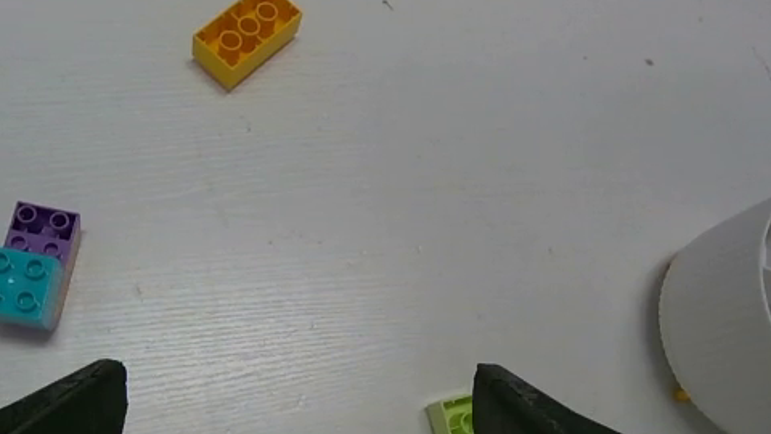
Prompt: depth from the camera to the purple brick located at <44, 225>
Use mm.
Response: 324

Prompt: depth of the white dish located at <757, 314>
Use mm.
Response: 315

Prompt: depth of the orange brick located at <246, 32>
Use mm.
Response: 371

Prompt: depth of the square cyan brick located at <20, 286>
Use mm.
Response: 291

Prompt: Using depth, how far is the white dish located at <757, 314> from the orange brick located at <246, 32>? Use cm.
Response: 31.7

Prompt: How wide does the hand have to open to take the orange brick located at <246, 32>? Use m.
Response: 0.038

